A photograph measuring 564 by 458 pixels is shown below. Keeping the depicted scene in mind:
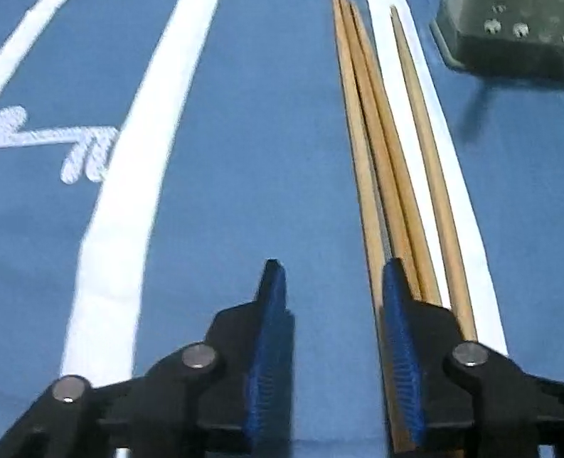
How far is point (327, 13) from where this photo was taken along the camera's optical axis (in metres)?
0.26

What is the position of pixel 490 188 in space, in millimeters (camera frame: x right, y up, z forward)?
(92, 16, 177)

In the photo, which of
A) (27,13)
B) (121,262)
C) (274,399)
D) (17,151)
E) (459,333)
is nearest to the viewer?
(459,333)

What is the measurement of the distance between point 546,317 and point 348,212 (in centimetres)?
9.0

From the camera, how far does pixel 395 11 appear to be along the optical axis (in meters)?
0.25

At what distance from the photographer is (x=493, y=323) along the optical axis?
14.4cm

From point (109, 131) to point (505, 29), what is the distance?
21.7cm

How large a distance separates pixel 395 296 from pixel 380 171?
9.0 centimetres

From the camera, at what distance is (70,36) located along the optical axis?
250 millimetres

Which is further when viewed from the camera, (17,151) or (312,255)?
(17,151)

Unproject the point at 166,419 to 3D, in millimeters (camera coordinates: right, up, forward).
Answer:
(-20, -33, 69)

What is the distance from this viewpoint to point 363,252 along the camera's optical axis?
0.535 ft

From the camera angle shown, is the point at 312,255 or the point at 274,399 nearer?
the point at 274,399

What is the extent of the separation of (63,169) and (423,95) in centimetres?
18.5

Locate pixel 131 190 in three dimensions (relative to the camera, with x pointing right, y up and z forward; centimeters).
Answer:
(-6.5, 1.5, 18.1)

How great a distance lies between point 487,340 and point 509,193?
0.07m

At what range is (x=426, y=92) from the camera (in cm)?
21.2

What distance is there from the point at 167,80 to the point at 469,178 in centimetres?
16.2

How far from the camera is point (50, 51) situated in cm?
24.2

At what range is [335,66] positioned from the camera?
8.80 inches

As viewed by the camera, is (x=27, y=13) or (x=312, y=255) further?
(x=27, y=13)

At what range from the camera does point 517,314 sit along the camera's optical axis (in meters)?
0.14

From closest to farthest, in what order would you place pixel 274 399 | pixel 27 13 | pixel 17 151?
pixel 274 399 < pixel 17 151 < pixel 27 13
